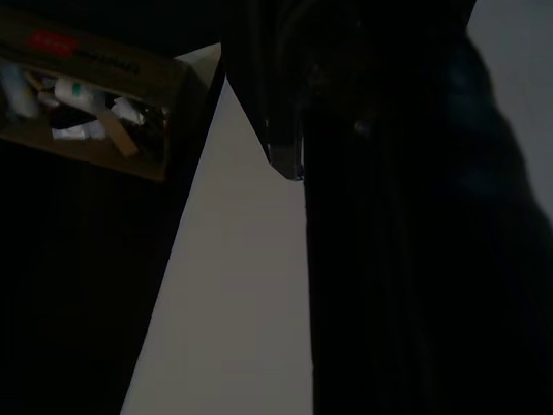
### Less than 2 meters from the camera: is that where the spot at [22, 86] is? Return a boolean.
true

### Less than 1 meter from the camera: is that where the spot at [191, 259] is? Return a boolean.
true

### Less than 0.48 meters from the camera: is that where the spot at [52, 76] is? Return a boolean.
false

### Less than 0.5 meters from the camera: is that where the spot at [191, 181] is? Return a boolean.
false

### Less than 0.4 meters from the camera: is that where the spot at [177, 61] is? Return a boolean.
false

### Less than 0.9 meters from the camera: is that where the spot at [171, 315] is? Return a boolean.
true

